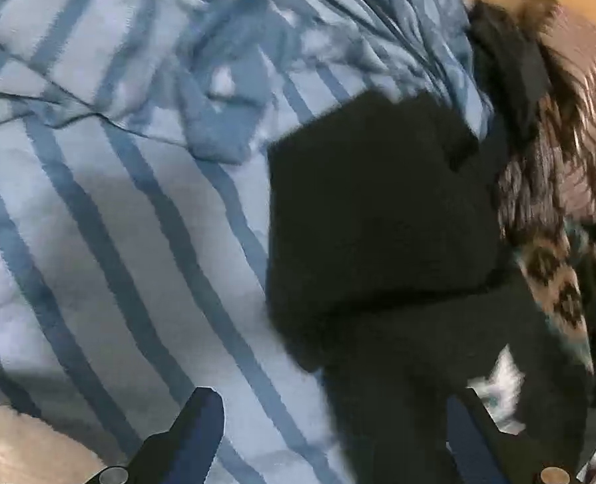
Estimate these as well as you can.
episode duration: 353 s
**Question:** From where this photo was taken, how far away is the black fleece garment @ (386, 231), in metres? Number only.
**Answer:** 0.263

**Question:** What depth would a depth sensor at the camera report for the spot at (387, 257), in metres? Number only.
**Answer:** 0.262

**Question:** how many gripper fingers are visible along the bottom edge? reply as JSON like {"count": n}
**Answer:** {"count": 2}

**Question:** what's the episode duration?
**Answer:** The episode duration is 353 s.

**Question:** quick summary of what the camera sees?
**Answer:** A gripper is over a pile of soft fabrics, with a dark piece lying on blue striped cloth and patterned and brown fabrics at the right.

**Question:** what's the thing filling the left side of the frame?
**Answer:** It's a light blue fabric with darker blue stripes.

